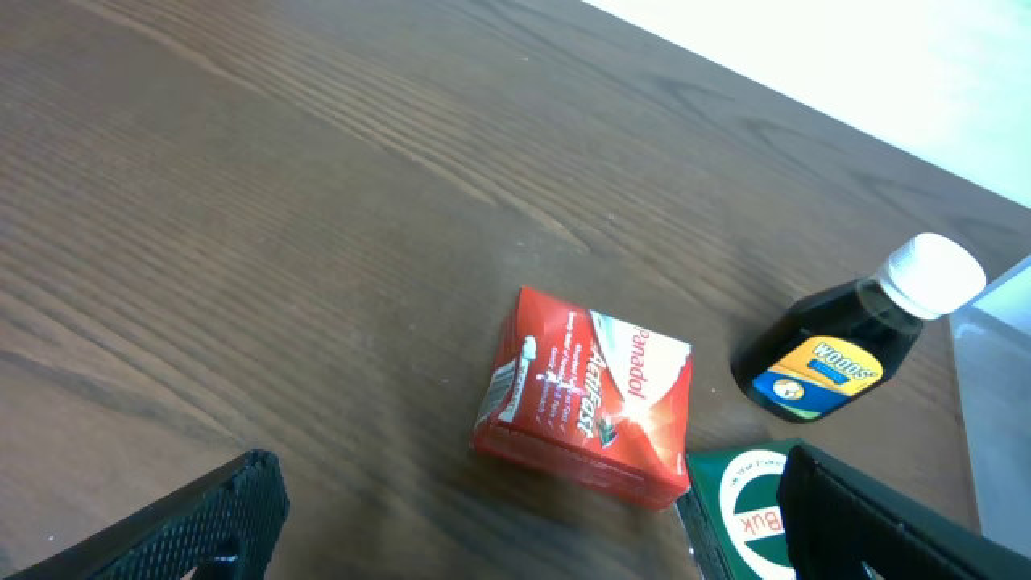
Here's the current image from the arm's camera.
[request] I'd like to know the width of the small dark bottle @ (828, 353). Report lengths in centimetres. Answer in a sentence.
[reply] I'd put it at 4.6 centimeters.
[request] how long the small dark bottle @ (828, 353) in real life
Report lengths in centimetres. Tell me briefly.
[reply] Somewhere around 11.3 centimeters.
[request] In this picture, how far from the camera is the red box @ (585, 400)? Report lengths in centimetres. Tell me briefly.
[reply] 21.0 centimeters.
